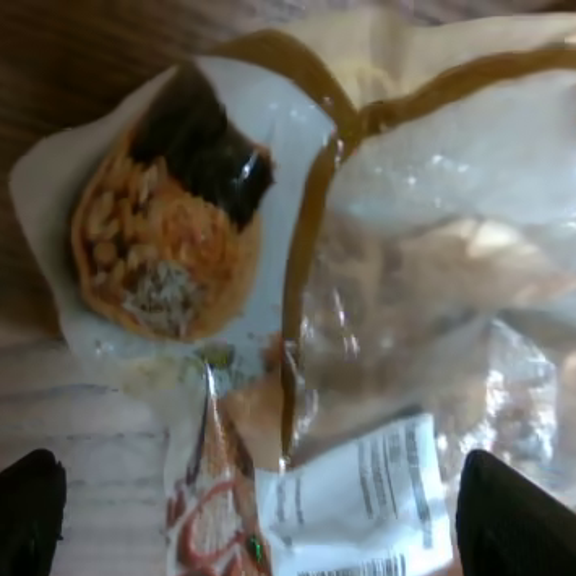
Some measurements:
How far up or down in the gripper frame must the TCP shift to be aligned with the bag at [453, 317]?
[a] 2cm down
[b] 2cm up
[b]
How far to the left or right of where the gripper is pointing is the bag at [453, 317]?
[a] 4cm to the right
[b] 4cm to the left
[a]
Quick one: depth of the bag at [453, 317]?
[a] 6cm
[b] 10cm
[b]
